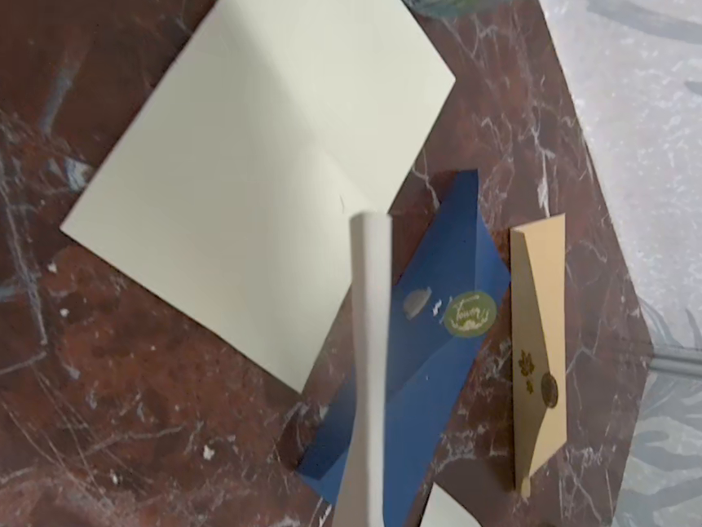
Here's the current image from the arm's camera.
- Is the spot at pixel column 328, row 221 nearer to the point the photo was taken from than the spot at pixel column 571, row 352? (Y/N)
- Y
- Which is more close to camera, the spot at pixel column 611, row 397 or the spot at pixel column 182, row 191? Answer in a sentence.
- Of the spot at pixel column 611, row 397 and the spot at pixel column 182, row 191, the shallower in depth is the spot at pixel column 182, row 191.
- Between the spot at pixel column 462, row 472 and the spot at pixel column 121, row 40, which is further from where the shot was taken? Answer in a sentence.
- In terms of distance to the camera, between the spot at pixel column 121, row 40 and the spot at pixel column 462, row 472 the larger belongs to the spot at pixel column 462, row 472.
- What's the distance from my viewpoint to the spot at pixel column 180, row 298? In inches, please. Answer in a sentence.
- The spot at pixel column 180, row 298 appears at a camera distance of 9.3 inches.
